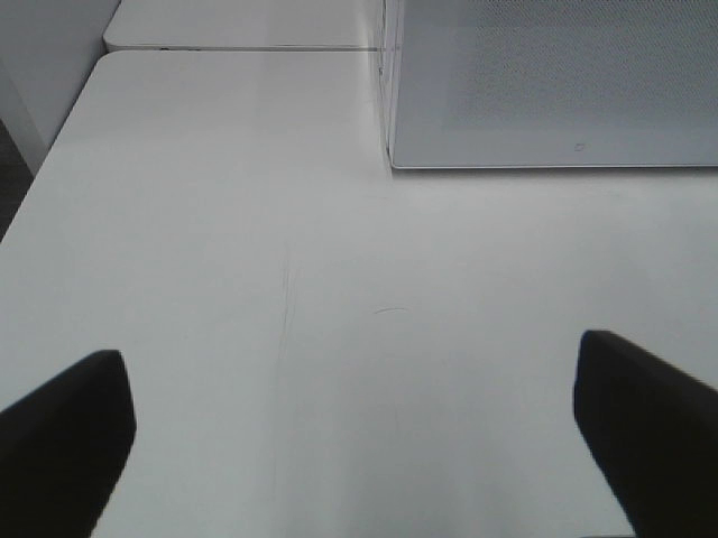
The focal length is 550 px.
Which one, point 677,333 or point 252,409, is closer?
point 252,409

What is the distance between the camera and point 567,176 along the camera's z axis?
55.9 cm

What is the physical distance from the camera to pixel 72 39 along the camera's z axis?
643 mm

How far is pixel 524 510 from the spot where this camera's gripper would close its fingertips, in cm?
28.8

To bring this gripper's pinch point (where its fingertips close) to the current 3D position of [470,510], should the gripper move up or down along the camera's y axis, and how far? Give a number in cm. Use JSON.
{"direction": "down", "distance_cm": 13.6}

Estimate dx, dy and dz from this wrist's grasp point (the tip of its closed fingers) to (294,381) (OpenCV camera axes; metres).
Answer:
(-0.046, 0.069, 0.287)

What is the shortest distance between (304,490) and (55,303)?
255mm

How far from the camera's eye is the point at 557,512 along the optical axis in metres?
0.351

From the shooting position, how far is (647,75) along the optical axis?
471mm

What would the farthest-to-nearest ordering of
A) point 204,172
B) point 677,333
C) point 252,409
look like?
point 204,172 > point 677,333 > point 252,409

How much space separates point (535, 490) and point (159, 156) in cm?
45.8

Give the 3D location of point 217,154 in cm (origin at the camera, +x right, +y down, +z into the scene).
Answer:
(-14.6, -9.5, 57.8)

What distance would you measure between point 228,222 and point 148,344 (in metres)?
0.136

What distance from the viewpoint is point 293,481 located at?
36.1 centimetres

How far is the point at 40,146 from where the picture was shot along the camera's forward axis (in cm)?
57.4

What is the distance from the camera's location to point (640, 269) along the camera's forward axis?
18.95 inches

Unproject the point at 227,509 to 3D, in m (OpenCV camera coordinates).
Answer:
(-0.081, 0.166, 0.350)

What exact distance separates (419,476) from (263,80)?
0.489 m

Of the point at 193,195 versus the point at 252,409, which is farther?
the point at 193,195

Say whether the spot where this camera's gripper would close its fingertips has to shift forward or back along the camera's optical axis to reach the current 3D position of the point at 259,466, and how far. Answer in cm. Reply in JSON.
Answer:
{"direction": "forward", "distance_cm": 24.6}

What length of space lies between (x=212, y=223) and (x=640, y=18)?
393mm

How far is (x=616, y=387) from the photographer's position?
0.105 meters

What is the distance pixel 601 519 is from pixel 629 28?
35.8 centimetres

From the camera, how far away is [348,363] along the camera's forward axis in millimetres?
418

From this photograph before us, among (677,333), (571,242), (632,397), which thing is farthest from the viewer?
(571,242)

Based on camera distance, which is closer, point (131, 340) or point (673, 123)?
point (131, 340)

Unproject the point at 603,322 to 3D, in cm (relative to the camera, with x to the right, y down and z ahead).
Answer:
(19.7, 6.2, 44.5)
